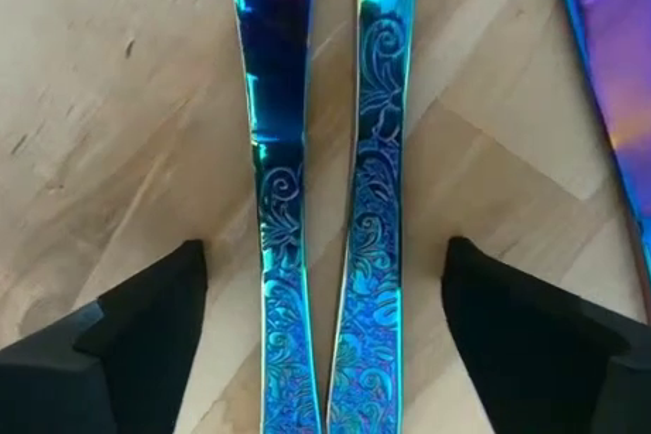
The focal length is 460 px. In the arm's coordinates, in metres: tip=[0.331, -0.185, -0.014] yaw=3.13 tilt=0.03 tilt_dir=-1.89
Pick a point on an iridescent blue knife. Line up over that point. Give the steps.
Iridescent blue knife: at (366, 379)
Going straight down, the gripper lands at: (325, 263)
Gap right in the picture ≈ 0.009 m
Gap up in the picture ≈ -0.026 m
Picture right, in the arm's axes = (cos(yaw), sin(yaw)) = (cos(3.13), sin(3.13)) = (-1.000, 0.012)
Picture up, in the arm's axes = (-sin(yaw), cos(yaw)) = (-0.012, -1.000)
Move = gap right * picture right + gap up * picture up = 0.009 * (-1.000, 0.012) + (-0.026) * (-0.012, -1.000) = (-0.009, 0.026) m
New position = tip + move = (0.331, -0.185) + (-0.009, 0.026) = (0.322, -0.159) m
Length of the move = sqrt((-0.009)^2 + 0.026^2) = 0.028 m
Lined up to begin with (within 0.02 m)? 0.028 >= 0.02, so no
